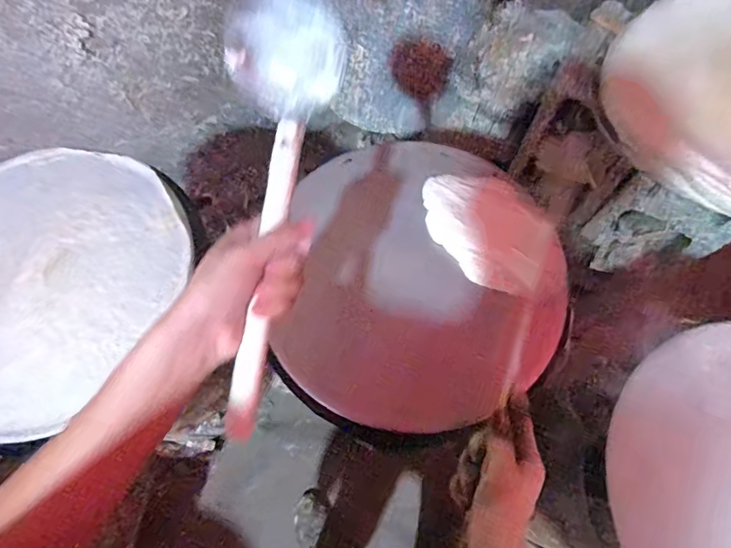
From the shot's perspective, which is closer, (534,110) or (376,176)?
(376,176)

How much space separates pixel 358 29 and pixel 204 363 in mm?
653

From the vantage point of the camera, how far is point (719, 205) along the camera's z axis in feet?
2.000

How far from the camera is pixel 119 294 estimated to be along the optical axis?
584mm

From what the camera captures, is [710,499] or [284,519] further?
[284,519]

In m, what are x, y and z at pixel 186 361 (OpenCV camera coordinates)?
(-0.118, 0.058, 0.314)

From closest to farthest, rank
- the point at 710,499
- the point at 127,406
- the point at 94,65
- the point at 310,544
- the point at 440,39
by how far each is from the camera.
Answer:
1. the point at 127,406
2. the point at 710,499
3. the point at 440,39
4. the point at 94,65
5. the point at 310,544

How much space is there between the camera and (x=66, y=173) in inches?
25.45

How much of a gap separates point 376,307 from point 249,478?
0.857m

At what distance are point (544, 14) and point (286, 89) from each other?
658 millimetres

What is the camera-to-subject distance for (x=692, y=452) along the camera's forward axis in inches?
21.57

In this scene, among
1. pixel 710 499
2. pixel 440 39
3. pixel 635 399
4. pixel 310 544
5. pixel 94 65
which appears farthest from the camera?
pixel 310 544

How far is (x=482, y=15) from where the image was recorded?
819mm

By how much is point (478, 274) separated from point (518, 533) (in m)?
0.272

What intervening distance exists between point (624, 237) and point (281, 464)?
3.205 feet

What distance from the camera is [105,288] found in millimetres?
573

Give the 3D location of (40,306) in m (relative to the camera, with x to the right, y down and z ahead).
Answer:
(-0.388, 0.039, 0.569)

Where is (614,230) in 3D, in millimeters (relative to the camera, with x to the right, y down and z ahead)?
(499, -87, 954)

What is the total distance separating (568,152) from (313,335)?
1.991 ft

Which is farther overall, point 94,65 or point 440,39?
point 94,65

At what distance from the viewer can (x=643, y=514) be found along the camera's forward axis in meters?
0.564

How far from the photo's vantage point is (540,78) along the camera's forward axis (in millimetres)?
830

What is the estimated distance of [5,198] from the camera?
2.084ft
